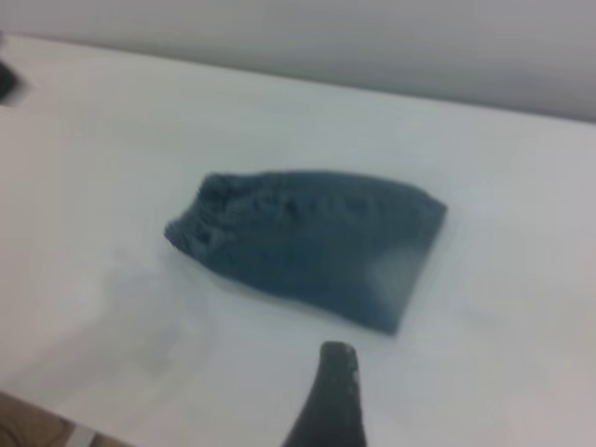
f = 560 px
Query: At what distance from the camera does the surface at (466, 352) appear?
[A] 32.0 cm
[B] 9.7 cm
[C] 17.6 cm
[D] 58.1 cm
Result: D
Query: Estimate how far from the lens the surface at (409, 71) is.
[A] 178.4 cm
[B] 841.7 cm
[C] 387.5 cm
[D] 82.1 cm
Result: D
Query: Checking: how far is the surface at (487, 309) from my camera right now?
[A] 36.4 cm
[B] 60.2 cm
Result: B
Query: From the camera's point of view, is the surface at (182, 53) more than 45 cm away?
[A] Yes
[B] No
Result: A
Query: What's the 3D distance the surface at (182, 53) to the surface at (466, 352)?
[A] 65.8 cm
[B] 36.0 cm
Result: A
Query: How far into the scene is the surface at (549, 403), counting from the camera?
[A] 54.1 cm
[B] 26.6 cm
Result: A
